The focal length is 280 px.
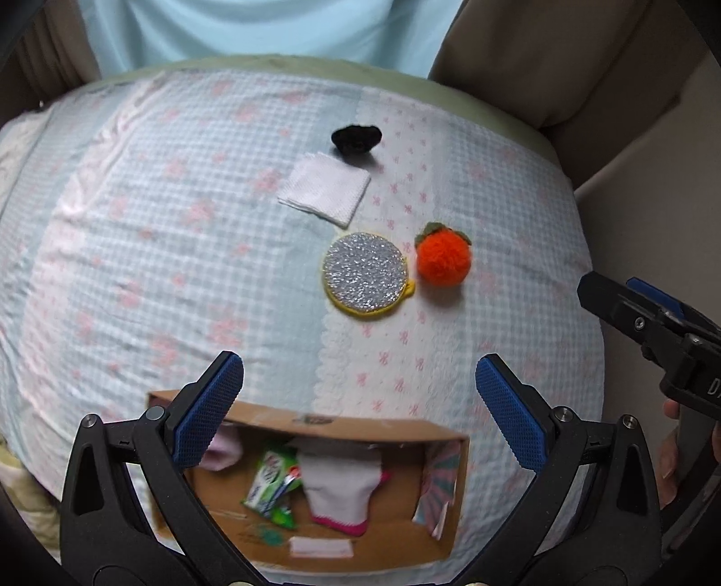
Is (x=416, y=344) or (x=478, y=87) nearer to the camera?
(x=416, y=344)

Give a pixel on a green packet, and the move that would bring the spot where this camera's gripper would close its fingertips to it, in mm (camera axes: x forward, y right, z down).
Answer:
(271,485), offset (93, -96, 189)

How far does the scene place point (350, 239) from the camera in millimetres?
359

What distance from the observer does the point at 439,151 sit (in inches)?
17.70

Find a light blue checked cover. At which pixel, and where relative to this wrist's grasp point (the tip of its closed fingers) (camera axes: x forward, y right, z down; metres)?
(135, 253), offset (0.175, -0.327, -0.068)

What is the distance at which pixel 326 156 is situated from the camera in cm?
39.7

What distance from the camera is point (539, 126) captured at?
1.857 feet

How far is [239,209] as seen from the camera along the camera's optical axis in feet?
1.163

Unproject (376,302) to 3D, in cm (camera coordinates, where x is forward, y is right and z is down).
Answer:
(33.9, 1.8, 3.2)

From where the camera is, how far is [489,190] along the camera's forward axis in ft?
1.465

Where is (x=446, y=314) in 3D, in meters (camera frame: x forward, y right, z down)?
(0.366, 0.117, 0.053)

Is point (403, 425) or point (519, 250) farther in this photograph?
point (519, 250)

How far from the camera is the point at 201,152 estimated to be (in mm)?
367

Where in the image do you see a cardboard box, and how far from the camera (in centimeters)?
(433,431), 24.8 centimeters

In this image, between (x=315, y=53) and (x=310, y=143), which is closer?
(x=310, y=143)

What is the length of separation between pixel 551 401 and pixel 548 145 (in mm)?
636

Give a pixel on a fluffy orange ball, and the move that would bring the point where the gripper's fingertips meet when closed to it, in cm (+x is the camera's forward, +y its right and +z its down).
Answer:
(443, 258), offset (19.6, 10.0, -5.6)

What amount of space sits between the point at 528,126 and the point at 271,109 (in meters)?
0.640

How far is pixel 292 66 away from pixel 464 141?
1.314 feet

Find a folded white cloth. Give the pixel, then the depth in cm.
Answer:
(326, 188), 38.3 cm

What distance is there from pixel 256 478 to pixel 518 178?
65.4 centimetres

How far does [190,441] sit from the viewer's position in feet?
0.203
